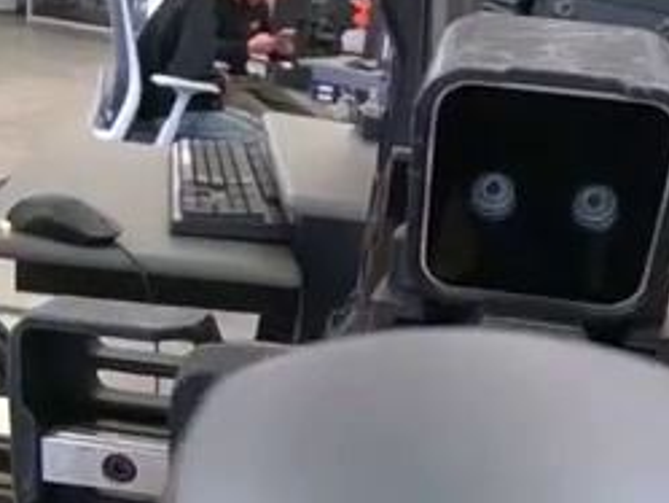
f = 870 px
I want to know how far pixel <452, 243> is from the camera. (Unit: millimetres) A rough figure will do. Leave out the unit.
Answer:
162
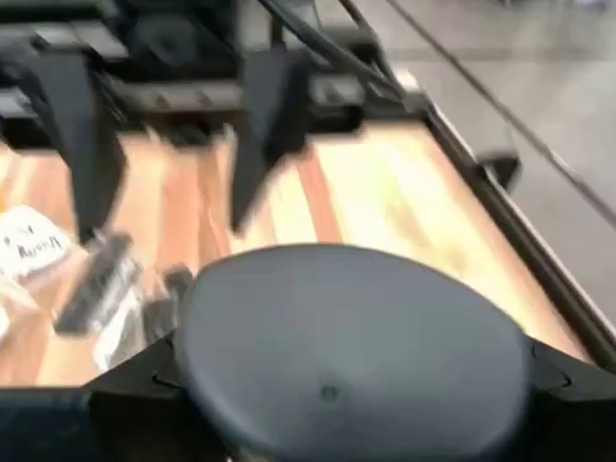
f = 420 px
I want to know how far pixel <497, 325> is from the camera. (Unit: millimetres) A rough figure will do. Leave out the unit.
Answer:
72
